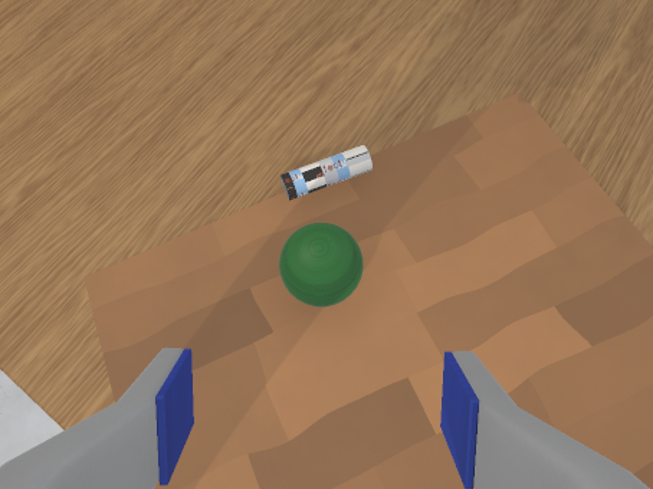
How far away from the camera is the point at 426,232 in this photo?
38.8 cm

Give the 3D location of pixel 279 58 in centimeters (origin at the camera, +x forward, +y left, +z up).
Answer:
(46.9, 4.3, 17.3)

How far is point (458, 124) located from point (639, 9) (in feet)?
0.724

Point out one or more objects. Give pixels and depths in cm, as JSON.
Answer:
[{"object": "ball", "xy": [321, 265], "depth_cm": 32.3}, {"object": "battery", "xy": [327, 171], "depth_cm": 39.1}]

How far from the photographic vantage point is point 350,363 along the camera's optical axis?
352 mm

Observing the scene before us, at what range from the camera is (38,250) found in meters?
0.400

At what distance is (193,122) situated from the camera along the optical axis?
0.443m

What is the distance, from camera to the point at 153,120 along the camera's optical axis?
447 millimetres

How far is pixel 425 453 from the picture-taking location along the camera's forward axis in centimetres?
32.7

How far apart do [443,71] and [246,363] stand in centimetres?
29.9

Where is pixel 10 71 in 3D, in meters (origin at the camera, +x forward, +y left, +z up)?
(0.480, 0.302, 0.166)

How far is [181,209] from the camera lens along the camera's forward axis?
40.8cm

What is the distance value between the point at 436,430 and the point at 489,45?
335mm

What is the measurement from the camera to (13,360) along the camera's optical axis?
1.199 ft
